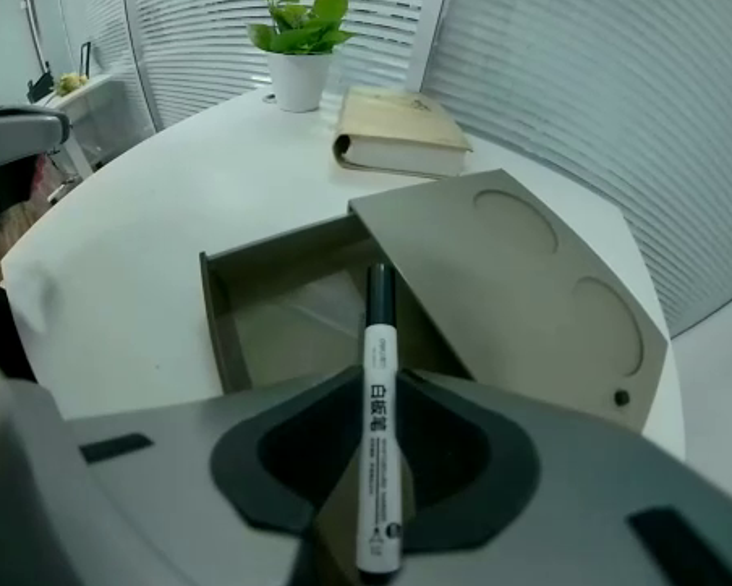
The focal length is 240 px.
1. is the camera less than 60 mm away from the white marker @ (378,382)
No.
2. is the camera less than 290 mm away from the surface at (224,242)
Yes.
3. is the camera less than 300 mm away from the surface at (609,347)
Yes.
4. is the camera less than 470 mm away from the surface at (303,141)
Yes.
